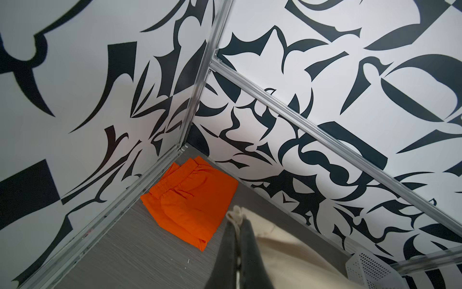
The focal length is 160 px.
Tell me the width of the orange cloth in the real world. Tell me briefly.
The orange cloth measures 275 mm across.
whats closer to the camera the white perforated plastic basket or the orange cloth
Use a full sentence.
In the comparison between the white perforated plastic basket and the orange cloth, the closer to the camera is the orange cloth.
So how far is the white perforated plastic basket at 369,269 from the orange cloth at 186,202? Use a full sentence.
The orange cloth at 186,202 lies at a distance from the white perforated plastic basket at 369,269 of about 893 mm.
